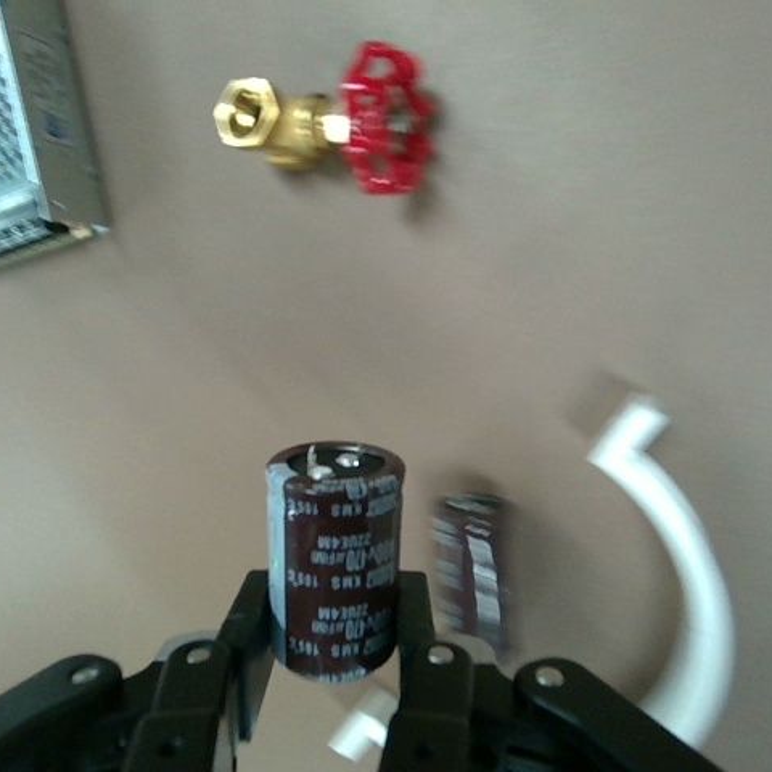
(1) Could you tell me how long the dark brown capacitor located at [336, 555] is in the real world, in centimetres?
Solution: It comes to about 5.3 centimetres.
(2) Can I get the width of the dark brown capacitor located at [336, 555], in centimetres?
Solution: I'd say 2.9 centimetres.
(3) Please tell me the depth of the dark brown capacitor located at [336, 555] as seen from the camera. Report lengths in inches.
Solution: Somewhere near 5.1 inches.
